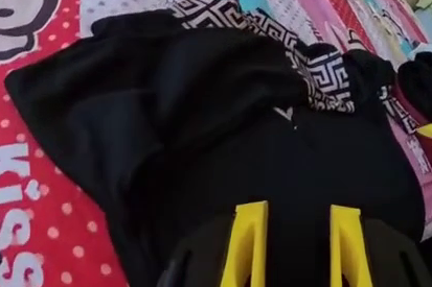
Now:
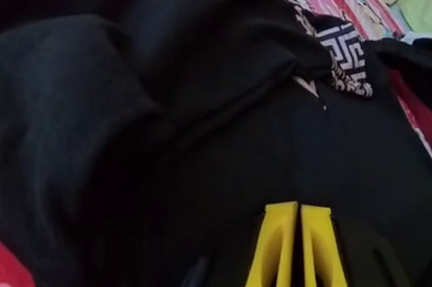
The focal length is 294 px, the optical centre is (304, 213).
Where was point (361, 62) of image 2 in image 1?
[345, 83]
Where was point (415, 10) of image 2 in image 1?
out of view
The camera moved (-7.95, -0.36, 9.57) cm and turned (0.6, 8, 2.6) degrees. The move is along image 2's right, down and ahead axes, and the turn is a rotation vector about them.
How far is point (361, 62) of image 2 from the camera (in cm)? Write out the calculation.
Same point in image 1: (345, 83)
Lens distortion: too large to triangulate
Estimated depth: about 34.3 cm
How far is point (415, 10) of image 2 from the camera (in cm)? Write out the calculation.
Same point in image 1: out of view, so can't triangulate
Estimated depth: about 183.9 cm
